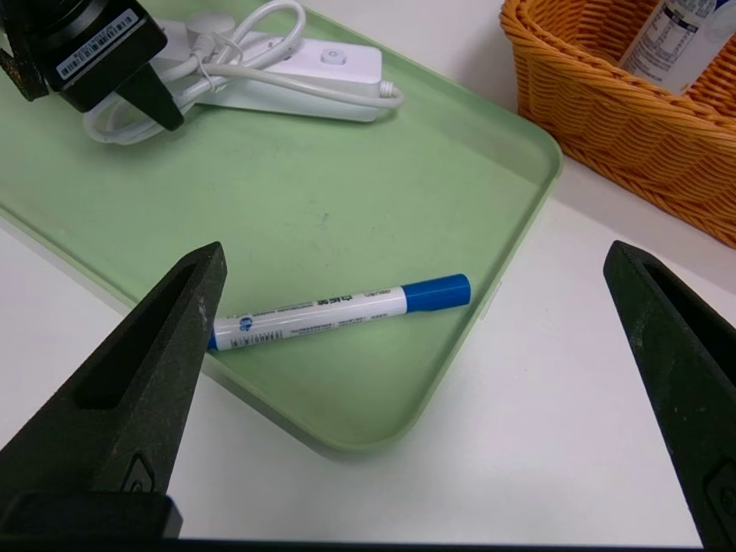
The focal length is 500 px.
1. How far back from the lens is the point at 455,499 in cm?
~23.3 cm
2. How far back from the lens is the point at 490,372 in cm?
~26.9 cm
3. How far back from the lens is the point at 428,328 in cm?
~27.6 cm
4. How far back from the lens is the point at 640,429 in cm?
~26.1 cm
